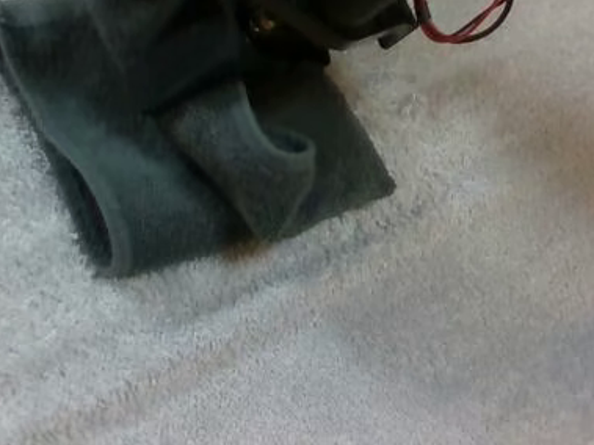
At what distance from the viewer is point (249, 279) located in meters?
0.420

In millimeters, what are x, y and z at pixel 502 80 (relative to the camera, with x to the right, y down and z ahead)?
(119, -82, 545)

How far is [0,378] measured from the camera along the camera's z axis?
0.360m

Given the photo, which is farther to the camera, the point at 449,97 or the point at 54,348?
the point at 449,97

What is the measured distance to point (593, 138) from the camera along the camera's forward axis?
0.568 metres

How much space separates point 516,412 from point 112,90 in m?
0.239

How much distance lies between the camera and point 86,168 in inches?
15.59

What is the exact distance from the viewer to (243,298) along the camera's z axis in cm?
41.4

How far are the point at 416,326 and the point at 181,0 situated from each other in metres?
0.187

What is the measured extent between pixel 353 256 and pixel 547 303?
0.115 m

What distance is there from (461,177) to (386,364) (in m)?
0.119

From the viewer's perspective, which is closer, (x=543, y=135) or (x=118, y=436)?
(x=118, y=436)

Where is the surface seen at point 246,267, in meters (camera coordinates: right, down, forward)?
(-0.022, 0.020, 0.422)

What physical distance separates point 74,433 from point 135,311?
0.054 m

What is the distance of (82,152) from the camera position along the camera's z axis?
400mm

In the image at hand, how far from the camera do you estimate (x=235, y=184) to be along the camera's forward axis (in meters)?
0.405

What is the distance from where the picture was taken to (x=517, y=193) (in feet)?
1.681

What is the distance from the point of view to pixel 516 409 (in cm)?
45.4

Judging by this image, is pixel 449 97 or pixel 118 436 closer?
pixel 118 436

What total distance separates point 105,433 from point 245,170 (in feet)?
0.387

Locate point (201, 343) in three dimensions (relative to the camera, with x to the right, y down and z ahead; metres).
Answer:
(-0.039, 0.050, 0.399)
